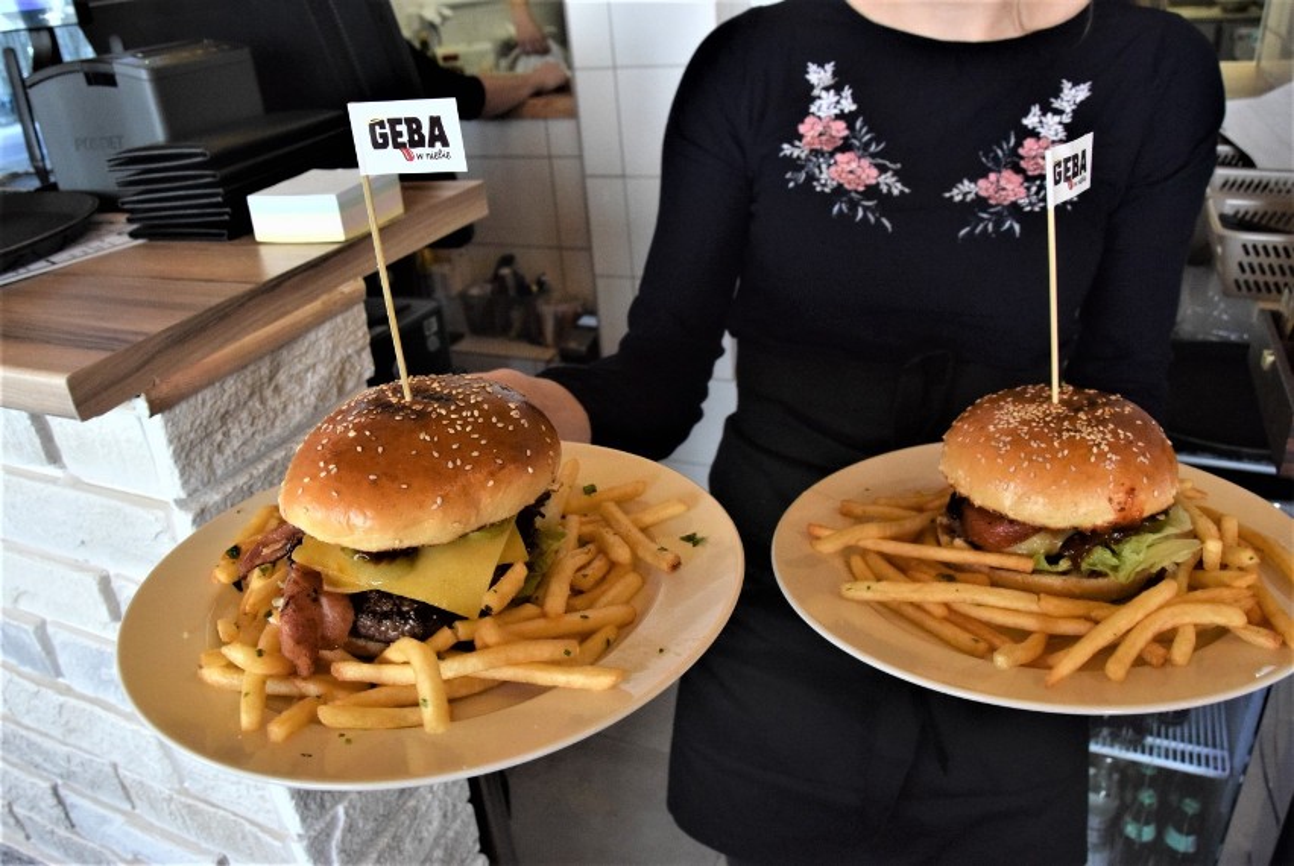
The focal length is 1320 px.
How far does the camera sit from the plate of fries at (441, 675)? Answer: 0.593 m
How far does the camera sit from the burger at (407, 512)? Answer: 0.613 m
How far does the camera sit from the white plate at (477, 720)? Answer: 0.589 m
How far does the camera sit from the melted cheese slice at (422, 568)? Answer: 0.629 m
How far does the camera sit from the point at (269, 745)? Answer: 0.581 m
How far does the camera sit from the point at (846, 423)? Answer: 0.904 m
